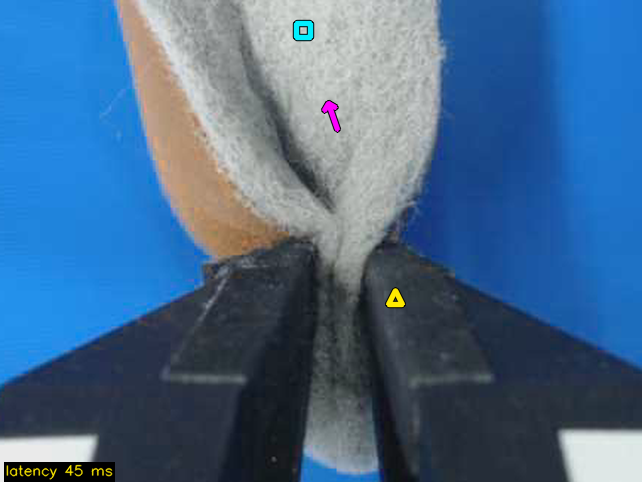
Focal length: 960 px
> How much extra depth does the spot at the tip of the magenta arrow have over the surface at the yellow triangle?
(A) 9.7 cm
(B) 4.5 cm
(B)
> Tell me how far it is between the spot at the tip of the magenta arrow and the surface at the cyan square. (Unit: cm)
1.2 cm
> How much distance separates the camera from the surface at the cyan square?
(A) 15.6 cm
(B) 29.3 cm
(A)
